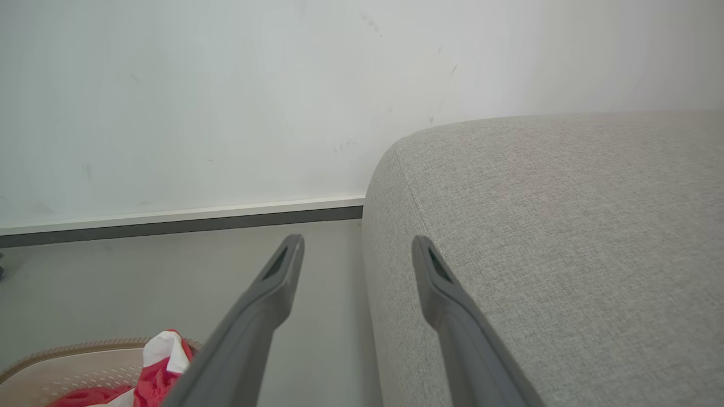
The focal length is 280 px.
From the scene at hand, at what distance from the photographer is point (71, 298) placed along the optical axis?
1.830ft

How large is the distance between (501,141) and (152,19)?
55.8 cm

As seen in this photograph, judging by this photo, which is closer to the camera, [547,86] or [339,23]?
[339,23]

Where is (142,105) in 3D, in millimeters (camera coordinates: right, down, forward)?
(-408, -226, 505)

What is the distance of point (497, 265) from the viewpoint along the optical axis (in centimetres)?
17.7

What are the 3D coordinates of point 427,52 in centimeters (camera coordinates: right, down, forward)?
(12.2, -31.3, 49.3)

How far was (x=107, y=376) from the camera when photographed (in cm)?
36.1

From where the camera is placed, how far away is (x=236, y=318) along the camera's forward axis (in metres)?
0.071

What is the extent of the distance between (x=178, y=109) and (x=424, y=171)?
504 millimetres

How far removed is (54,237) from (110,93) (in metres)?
0.461

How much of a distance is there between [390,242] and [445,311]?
0.625ft

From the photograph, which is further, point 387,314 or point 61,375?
point 61,375

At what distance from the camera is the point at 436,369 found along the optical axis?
6.63 inches

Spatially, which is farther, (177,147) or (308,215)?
(308,215)

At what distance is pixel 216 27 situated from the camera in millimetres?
441

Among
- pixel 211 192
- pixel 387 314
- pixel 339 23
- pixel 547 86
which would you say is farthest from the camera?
pixel 211 192

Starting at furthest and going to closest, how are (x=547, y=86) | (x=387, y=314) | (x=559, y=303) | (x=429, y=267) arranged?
(x=547, y=86) > (x=387, y=314) > (x=559, y=303) > (x=429, y=267)

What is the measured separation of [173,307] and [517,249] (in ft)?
2.022

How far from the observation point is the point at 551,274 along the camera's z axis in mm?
162

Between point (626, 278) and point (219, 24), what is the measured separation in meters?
0.598

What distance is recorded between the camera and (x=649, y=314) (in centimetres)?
13.2

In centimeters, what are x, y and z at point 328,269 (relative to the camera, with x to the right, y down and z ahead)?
(-7.1, 9.8, 61.2)

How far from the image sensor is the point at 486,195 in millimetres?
223
